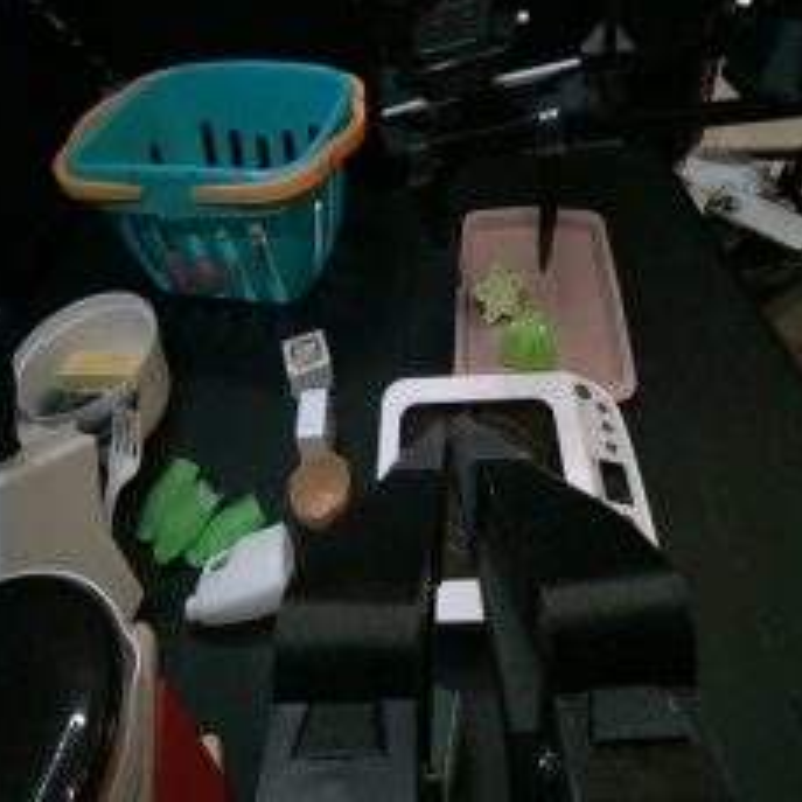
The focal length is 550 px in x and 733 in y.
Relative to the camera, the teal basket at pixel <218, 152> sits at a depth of 57.4 cm.
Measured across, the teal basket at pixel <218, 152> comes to 23.8 cm.
